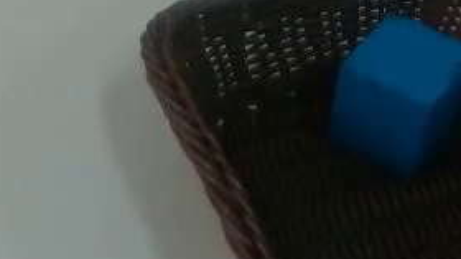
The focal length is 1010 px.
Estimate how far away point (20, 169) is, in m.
0.529
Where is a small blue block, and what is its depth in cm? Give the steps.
Pixel: (400, 91)
Edge pixels: (368, 155), (430, 28)
Span in pixels = sqrt((430 - 368)^2 + (155 - 28)^2) = 141 px
True span: about 6.9 cm
Depth = focal length * true span / span in pixels = 1010 * 6.9 / 141 = 49.4 cm
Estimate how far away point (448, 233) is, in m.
0.494
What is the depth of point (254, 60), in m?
0.538
